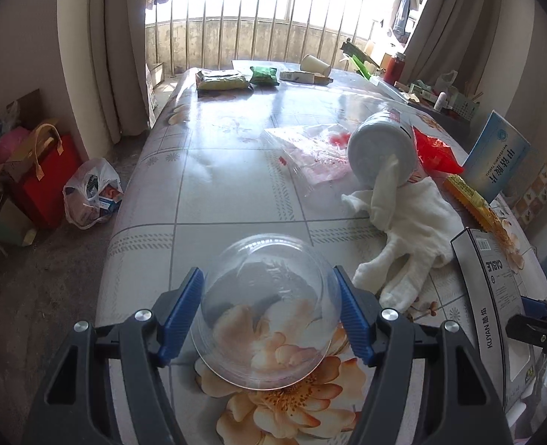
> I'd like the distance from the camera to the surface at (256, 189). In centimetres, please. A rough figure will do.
Approx. 19 centimetres.
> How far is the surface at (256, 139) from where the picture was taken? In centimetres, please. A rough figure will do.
Approx. 25 centimetres.
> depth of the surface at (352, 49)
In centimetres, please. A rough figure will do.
Approx. 123 centimetres.
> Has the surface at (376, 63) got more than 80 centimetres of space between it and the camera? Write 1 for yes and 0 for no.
1
